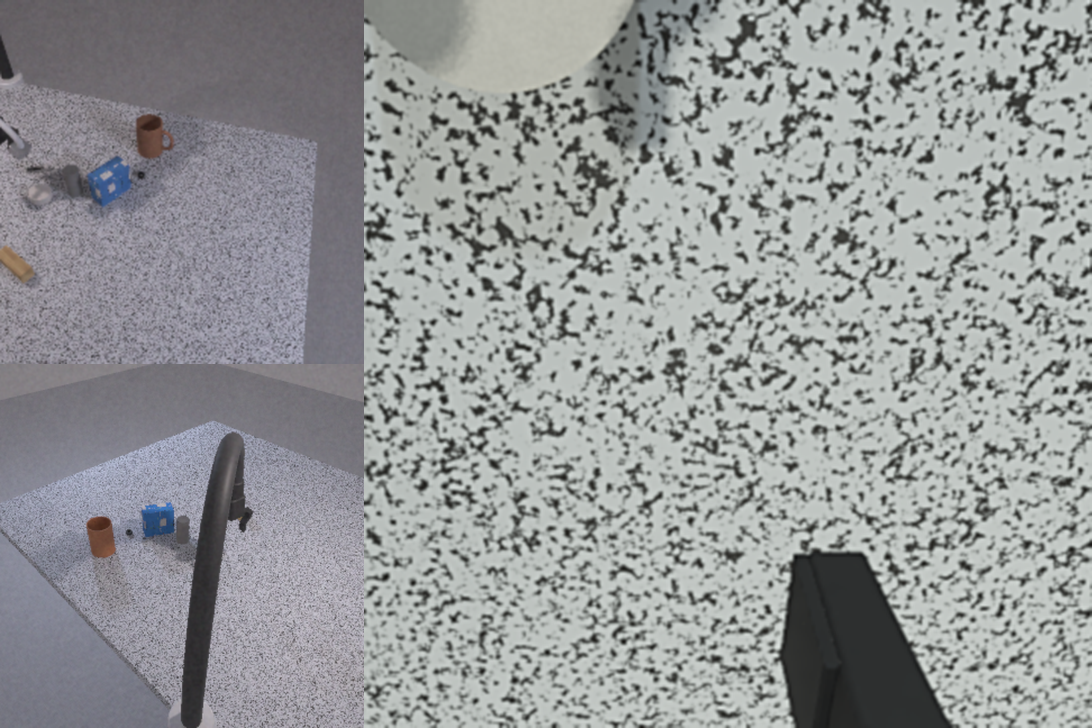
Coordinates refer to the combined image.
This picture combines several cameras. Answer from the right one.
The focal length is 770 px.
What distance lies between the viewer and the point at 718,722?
0.278 metres

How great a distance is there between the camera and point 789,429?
0.715 feet

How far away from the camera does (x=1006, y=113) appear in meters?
0.183

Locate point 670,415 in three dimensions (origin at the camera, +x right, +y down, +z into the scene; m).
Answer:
(-0.016, 0.014, 0.209)

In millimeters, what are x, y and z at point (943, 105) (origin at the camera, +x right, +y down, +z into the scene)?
(47, -57, 179)

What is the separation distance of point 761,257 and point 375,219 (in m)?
0.091

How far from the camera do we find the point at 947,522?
244 mm

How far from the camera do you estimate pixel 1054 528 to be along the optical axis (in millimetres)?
252

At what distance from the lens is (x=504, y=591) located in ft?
0.763

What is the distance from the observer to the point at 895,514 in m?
0.240

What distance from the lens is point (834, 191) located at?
0.607 ft

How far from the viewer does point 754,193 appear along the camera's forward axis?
182mm

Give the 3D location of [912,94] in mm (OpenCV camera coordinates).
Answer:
(40, -59, 177)
